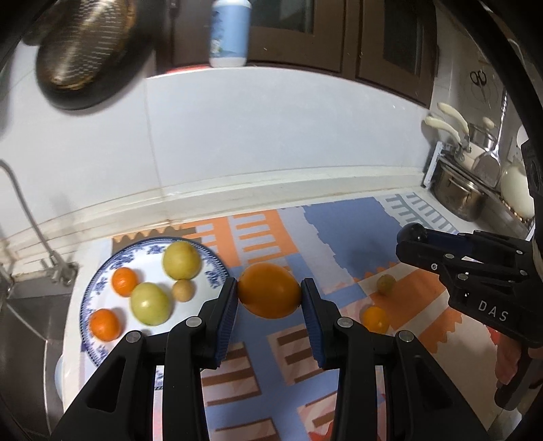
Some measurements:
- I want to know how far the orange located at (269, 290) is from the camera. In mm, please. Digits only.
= 103
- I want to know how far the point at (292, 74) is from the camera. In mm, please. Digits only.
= 258
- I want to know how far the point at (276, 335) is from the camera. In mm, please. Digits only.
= 202
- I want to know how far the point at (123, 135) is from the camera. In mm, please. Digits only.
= 232
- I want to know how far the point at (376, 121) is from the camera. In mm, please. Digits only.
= 360
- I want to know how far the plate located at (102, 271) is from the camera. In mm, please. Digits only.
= 227
